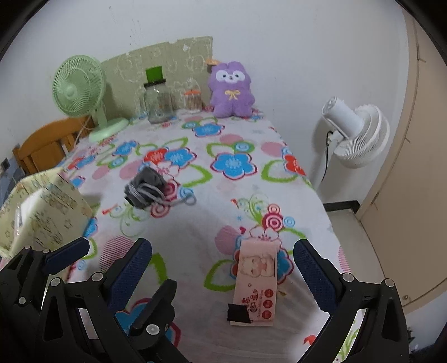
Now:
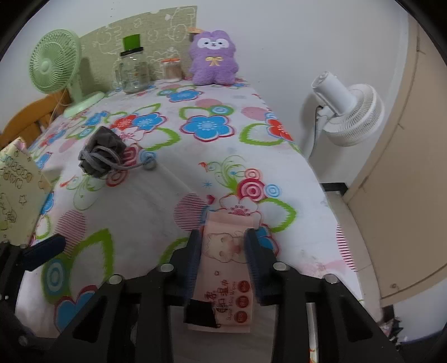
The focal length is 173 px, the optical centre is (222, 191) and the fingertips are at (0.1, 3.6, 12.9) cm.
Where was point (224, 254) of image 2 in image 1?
[255, 271]
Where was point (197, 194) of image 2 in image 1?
[231, 226]
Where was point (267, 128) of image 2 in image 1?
[284, 164]
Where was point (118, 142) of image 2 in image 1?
[161, 180]
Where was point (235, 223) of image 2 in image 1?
[262, 248]
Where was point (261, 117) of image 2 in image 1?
[278, 153]
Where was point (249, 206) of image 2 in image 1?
[272, 235]
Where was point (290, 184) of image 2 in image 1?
[303, 216]
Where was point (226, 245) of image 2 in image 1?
[256, 264]
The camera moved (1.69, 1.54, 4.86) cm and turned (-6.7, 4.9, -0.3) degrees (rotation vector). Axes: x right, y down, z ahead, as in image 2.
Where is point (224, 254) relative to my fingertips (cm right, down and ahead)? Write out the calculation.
Match in image 1: (255, 271)
Lens distortion: too large to triangulate
Depth: about 11.4 cm
Right of the camera: about 0.2 cm
Down from the camera: about 4.4 cm
Offset = (right, down, depth) - fingertips = (0.2, 4.4, 11.4) - (0.1, 3.6, 12.9) = (0.1, 0.8, -1.5) cm
If I closed now, would that point be between the fingertips? yes
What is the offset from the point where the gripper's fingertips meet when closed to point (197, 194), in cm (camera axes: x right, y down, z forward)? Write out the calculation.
Match in image 1: (231, 226)
Lens distortion: small
Corrected for the turn = (231, 226) rotated by (6.7, -4.9, 0.3) degrees = (216, 205)
Parallax in x = 216 - 197 = 19 px
Pixels from centre = 216 - 222 = -6 px
Depth = (focal length * move right - pixels from centre * move ahead) / parallax = (173 * 1.69 - (-6) * 4.86) / 19 = (292.37 - (-29.16)) / 19 = 321.53 / 19 = 16.9 cm
Right of the camera = (x - centre x) * depth / focal length = (197 - 222) * 16.9 / 173 = -2.4 cm
Down from the camera = (y - centre y) * depth / focal length = (194 - 191) * 16.9 / 173 = 0.3 cm
Offset = (right, down, depth) - fingertips = (-2.4, 0.3, 16.9) - (0.1, 3.6, 12.9) = (-2.5, -3.3, 4.0) cm
If I closed now, would that point be between the fingertips? no
